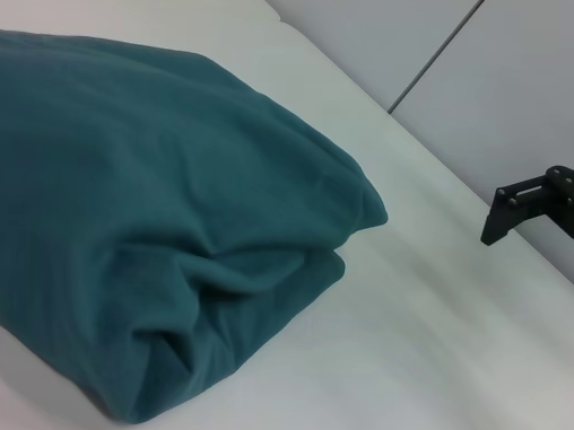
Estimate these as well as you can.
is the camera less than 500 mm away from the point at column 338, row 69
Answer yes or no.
no
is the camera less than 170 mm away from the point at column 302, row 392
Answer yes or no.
no
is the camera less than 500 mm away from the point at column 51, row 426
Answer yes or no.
yes
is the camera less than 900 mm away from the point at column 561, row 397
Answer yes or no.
yes
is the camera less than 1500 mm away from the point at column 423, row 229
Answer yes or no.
yes
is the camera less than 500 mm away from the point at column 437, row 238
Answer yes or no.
no
